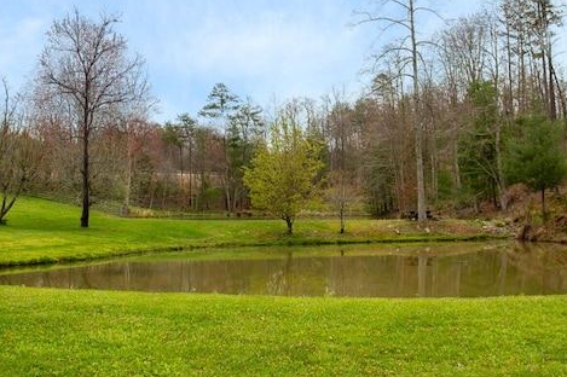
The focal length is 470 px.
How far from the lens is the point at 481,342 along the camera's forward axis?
6241 mm

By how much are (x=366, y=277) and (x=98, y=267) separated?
9.26m

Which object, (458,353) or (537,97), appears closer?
(458,353)

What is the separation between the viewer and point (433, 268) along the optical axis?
15.9m

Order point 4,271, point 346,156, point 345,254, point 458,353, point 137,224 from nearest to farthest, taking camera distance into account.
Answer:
point 458,353 → point 4,271 → point 345,254 → point 137,224 → point 346,156

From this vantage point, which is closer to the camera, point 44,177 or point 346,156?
point 44,177

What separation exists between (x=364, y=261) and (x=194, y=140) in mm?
48701

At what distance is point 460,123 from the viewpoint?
3137 cm

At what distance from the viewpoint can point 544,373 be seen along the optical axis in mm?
5305

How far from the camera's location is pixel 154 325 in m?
7.28

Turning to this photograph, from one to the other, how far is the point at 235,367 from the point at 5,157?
21.7m

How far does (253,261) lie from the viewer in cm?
1816

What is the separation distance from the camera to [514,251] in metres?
20.2

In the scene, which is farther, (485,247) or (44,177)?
(44,177)

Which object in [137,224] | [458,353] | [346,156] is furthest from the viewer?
[346,156]

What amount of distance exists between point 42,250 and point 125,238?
457 cm

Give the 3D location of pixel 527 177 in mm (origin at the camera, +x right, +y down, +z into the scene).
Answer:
(13509, -632, 25407)

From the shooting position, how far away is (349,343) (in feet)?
20.9

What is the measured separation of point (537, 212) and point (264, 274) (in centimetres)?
2000

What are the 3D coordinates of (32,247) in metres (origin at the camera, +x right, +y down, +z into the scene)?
(-9.71, 2.27, 18.58)

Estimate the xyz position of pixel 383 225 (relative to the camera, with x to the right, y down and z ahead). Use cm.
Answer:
(592, 217, 2739)

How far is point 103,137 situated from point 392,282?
30.3 meters

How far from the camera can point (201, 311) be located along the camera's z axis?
799 centimetres
